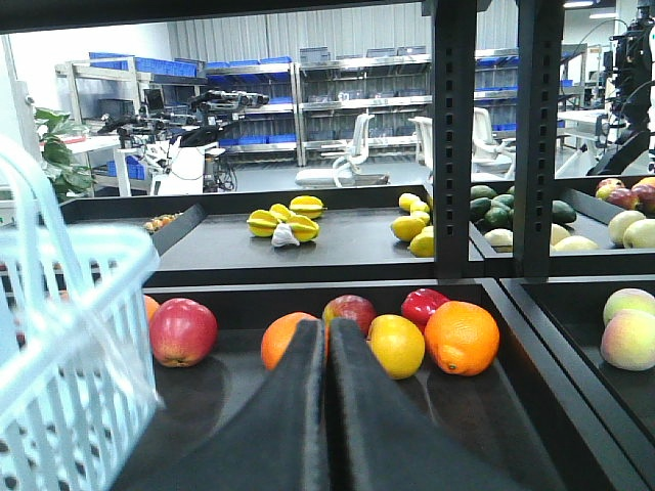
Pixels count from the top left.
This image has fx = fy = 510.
What's nearer the camera in this picture, pixel <418, 300> or pixel <628, 45>? -> pixel <418, 300>
Give me the range from the camera to pixel <96, 257>. (Unit: cm) Number only. -> 42.8
Which of these two is further from the camera: pixel <348, 476>, pixel <585, 432>? -> pixel <585, 432>
which one is more distant pixel <608, 413> or pixel <554, 98> -> pixel <554, 98>
Can you measure pixel <554, 98> to pixel <418, 300>, in cm? Number only. -> 34.9
